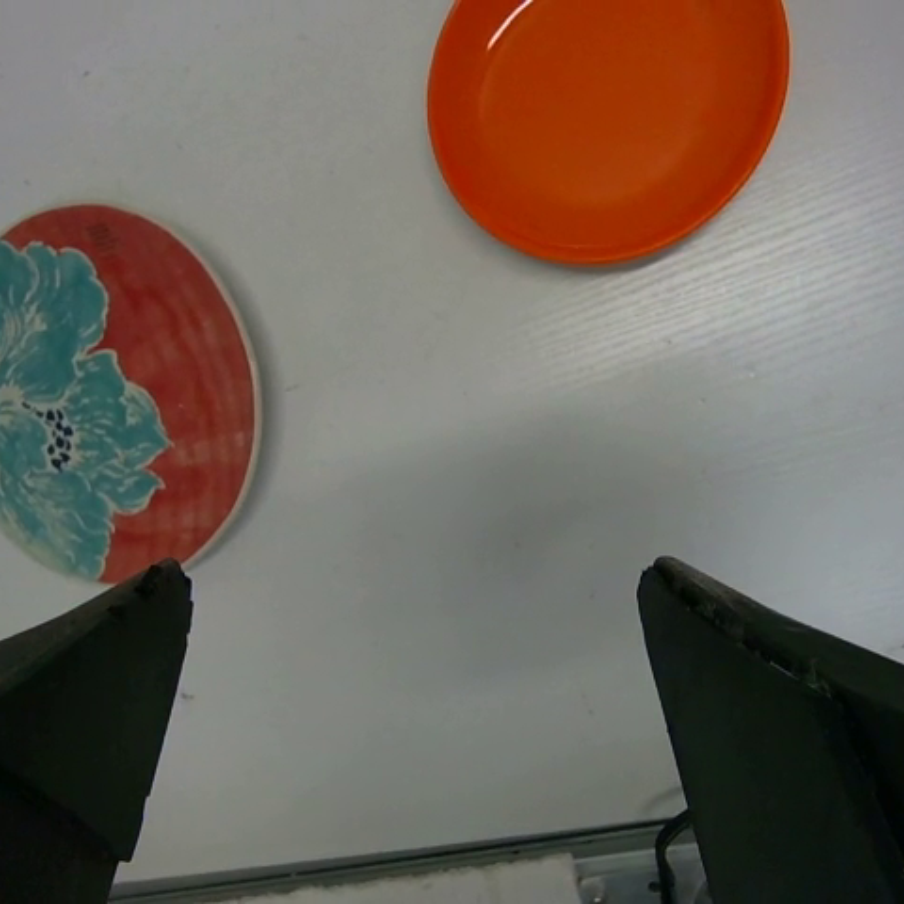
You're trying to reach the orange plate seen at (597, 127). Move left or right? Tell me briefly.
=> right
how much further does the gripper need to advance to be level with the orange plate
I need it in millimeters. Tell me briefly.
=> Roughly 245 mm.
